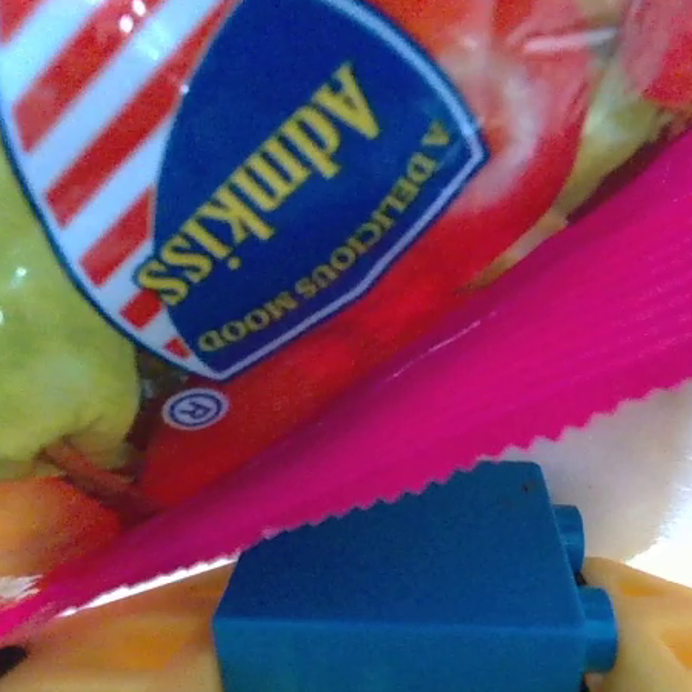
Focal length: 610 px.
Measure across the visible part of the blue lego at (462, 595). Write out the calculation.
Actual size ≈ 4.4 cm
Opposite edges: (223, 595), (606, 595)
Apparent size = 606 - 223 = 383 px
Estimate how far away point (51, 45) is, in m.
0.034
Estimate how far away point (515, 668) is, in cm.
6.2
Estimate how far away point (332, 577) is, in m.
0.066
